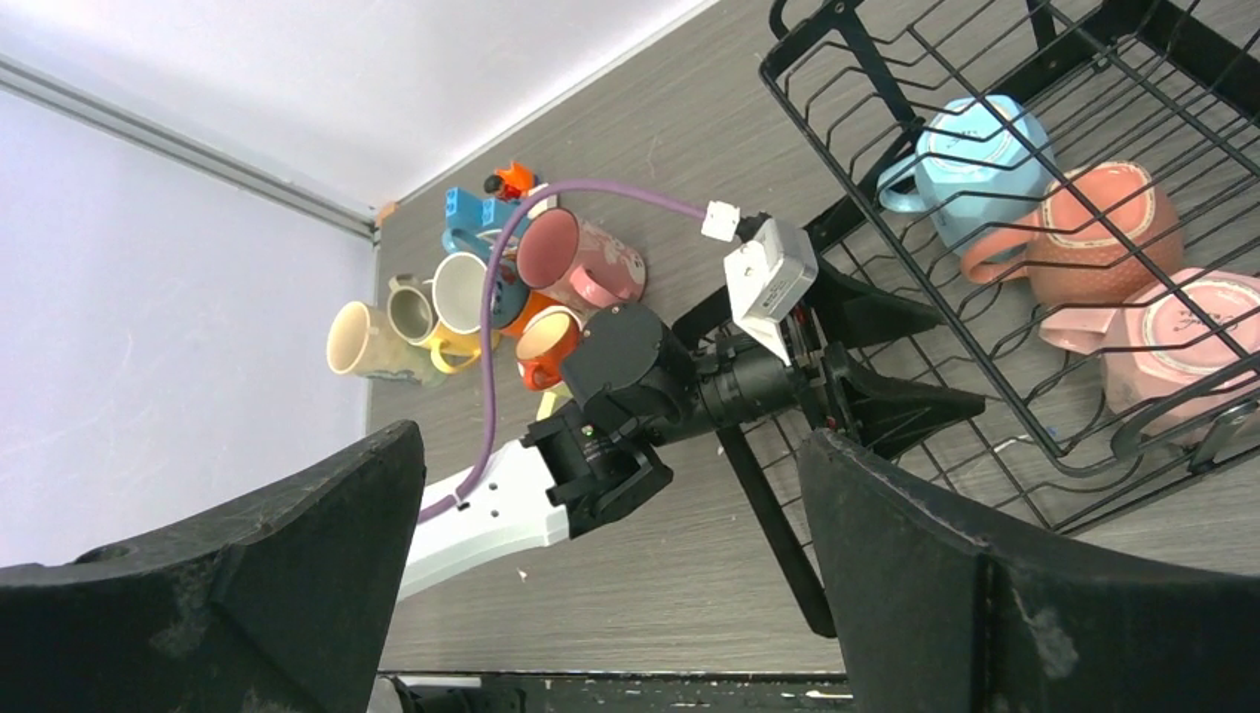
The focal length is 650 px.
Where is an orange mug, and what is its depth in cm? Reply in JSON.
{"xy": [553, 333], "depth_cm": 59.4}
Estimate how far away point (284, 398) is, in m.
0.962
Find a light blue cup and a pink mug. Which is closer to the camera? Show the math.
Light blue cup: pixel (960, 140), depth ≈ 39.2 cm
Pink mug: pixel (580, 266), depth ≈ 61.1 cm
Depths: 39.2 < 61.1
Answer: light blue cup
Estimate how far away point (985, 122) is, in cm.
38.4
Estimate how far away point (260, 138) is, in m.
0.933
